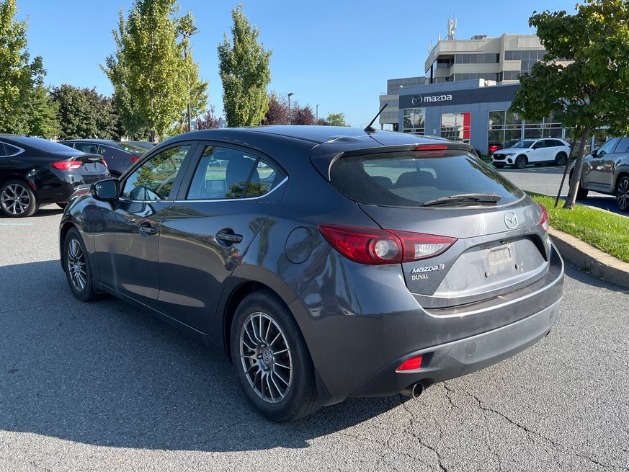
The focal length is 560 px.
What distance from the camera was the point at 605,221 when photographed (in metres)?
8.34

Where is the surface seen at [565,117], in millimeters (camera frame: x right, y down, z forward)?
(4401, -2080, 9746)

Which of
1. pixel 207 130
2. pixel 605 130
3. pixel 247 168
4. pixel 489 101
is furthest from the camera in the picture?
pixel 489 101

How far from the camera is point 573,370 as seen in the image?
366 centimetres

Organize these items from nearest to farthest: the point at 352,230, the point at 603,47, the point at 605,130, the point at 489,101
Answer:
the point at 352,230 < the point at 603,47 < the point at 605,130 < the point at 489,101

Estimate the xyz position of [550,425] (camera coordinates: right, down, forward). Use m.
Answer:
(1.26, 1.01, 2.98)

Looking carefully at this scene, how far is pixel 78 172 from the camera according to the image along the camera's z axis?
35.7ft

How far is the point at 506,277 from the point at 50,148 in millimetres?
10207

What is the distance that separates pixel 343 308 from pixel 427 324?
40cm

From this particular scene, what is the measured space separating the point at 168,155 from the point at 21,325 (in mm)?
1877

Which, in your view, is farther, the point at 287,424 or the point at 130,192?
the point at 130,192

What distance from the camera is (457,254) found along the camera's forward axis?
2.74m

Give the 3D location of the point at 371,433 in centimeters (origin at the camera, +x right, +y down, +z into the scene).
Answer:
(30, 104, 296)

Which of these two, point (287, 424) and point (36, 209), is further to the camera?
point (36, 209)

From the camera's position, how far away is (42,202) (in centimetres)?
1085

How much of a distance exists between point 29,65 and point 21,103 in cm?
167

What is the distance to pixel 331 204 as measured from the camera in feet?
9.12

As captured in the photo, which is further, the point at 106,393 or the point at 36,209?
the point at 36,209

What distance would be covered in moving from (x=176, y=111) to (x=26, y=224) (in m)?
17.7

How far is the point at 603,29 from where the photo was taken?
911cm

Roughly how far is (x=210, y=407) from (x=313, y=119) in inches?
2277

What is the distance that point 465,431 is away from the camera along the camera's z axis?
2942mm

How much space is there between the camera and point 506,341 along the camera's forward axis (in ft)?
9.61
